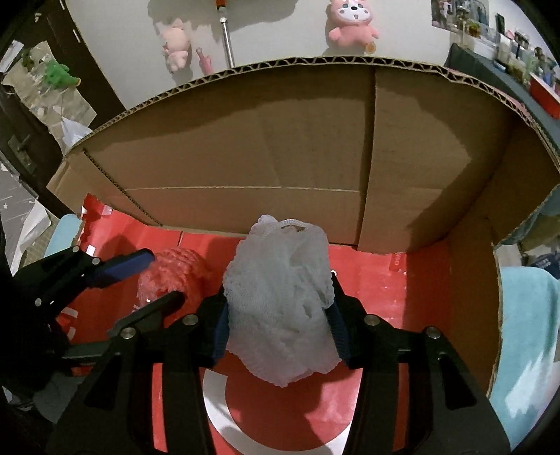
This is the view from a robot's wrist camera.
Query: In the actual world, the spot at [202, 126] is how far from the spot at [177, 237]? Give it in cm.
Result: 15cm
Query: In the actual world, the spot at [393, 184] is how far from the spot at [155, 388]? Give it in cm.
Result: 24cm
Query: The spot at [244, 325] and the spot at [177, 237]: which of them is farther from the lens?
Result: The spot at [177, 237]
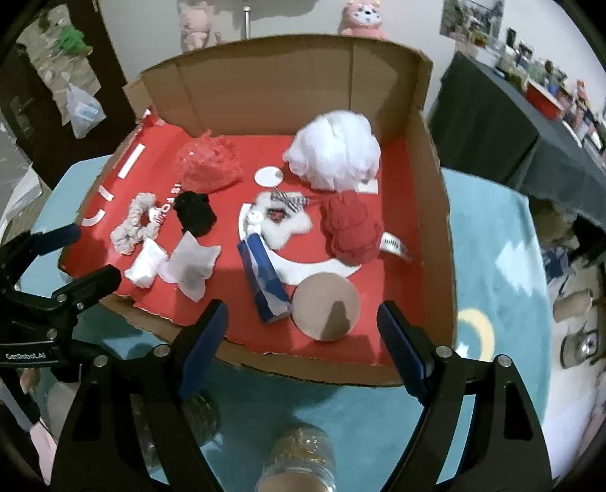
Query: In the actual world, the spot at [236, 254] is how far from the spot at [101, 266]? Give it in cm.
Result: 17cm
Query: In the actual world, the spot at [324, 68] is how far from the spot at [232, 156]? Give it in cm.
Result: 13cm
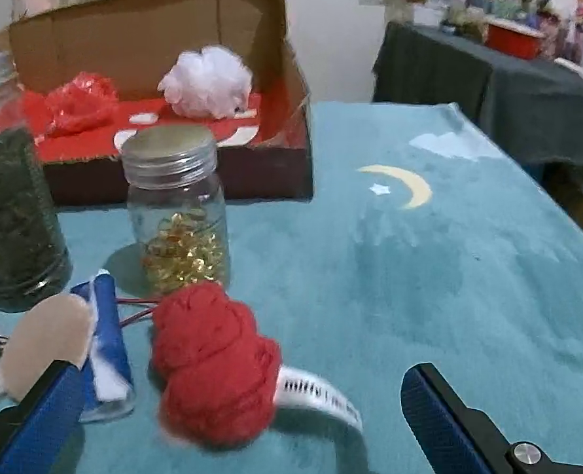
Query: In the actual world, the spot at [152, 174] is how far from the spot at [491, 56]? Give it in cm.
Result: 84cm
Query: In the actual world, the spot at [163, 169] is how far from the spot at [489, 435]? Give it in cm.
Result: 14cm
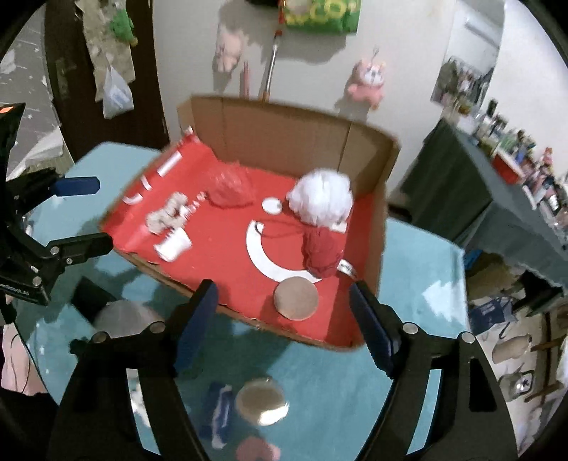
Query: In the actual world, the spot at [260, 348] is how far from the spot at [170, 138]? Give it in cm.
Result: 185cm
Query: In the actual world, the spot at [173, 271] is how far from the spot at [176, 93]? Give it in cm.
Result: 152cm
